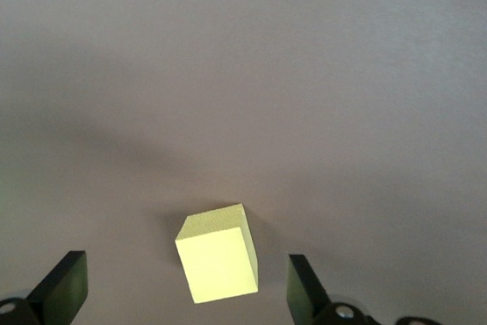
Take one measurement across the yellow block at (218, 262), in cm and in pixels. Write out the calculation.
Real size ≈ 8.1 cm
Edge pixels: (206, 212), (227, 297)
Size in pixels = √((227 - 206)² + (297 - 212)²) = 88 px
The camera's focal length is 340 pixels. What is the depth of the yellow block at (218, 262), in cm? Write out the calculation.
Depth = focal length × real size / size in pixels = 340 × 8.1 / 88 = 31.3 cm
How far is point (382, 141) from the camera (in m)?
0.316
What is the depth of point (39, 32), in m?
0.325
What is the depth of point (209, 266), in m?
0.301
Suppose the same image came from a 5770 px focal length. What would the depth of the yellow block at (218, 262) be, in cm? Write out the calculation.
Depth = focal length × real size / size in pixels = 5770 × 8.1 / 88 = 531.1 cm
